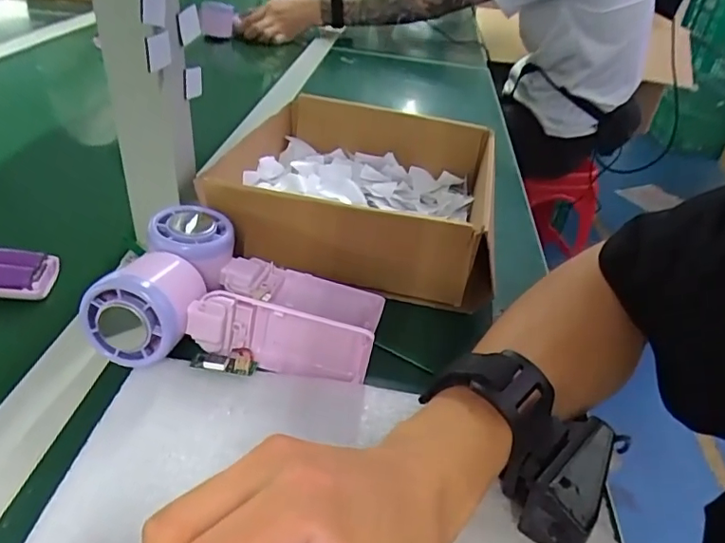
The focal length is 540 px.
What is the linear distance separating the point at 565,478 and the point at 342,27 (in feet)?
3.199

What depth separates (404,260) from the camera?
1.275ft

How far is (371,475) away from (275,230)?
0.739 feet

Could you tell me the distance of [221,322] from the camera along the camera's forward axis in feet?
1.049

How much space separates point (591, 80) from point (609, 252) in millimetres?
1033

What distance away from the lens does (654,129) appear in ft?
7.420

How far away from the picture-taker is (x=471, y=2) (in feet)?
3.607

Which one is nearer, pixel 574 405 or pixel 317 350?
pixel 574 405

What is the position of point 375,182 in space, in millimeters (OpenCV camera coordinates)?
(12, -84, 510)

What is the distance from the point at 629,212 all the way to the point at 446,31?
1644 millimetres

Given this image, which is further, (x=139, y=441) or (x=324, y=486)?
(x=139, y=441)

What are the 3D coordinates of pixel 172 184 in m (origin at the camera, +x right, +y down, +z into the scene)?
(-0.142, -0.065, 0.400)

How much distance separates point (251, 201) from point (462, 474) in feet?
0.777

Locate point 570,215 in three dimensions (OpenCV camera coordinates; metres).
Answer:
(0.646, -0.175, 1.662)

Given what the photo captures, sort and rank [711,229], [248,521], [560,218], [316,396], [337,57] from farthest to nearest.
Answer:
[560,218] → [337,57] → [316,396] → [711,229] → [248,521]

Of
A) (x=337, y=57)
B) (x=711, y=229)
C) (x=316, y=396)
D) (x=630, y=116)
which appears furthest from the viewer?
(x=630, y=116)

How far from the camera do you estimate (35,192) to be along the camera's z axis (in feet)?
1.822

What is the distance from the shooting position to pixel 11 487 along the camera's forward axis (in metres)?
0.263

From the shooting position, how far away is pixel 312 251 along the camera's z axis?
39.7 cm

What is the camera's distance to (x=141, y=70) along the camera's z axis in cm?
33.9

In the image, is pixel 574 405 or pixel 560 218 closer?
pixel 574 405

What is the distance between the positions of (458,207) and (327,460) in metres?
0.334

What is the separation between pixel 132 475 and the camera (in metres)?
0.263
